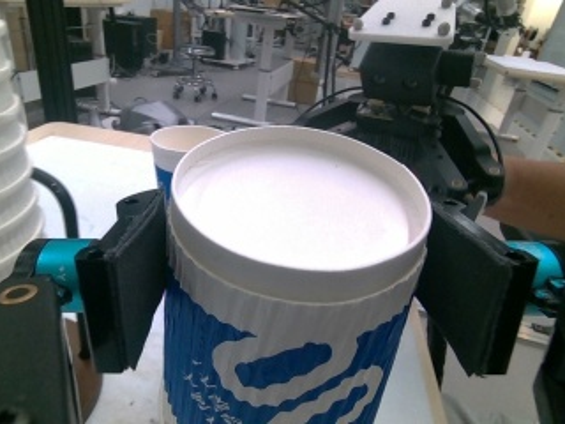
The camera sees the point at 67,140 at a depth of 56 cm.
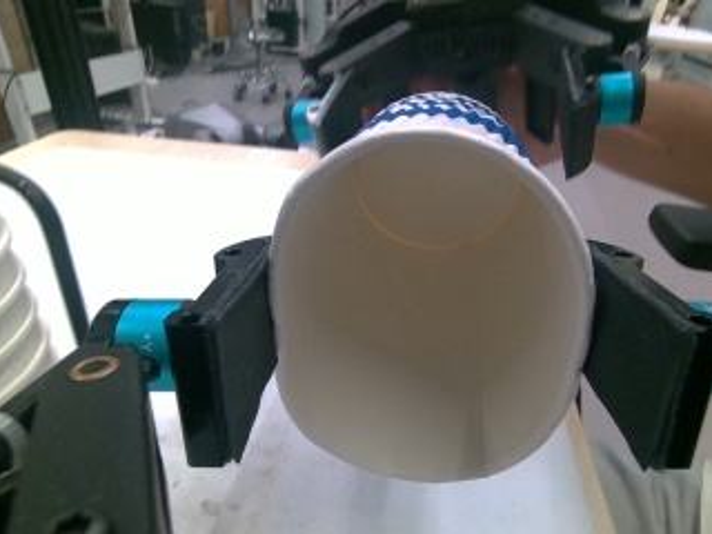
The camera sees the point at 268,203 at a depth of 46 cm.
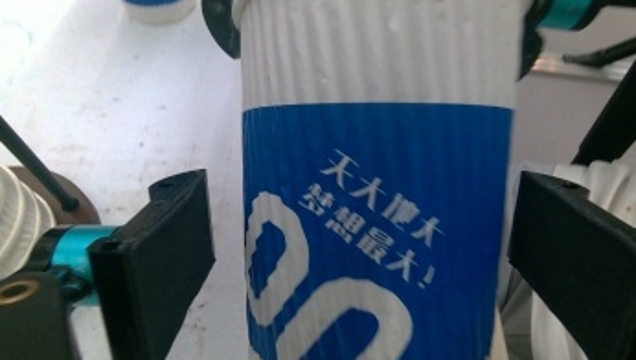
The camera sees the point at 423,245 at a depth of 8 cm.
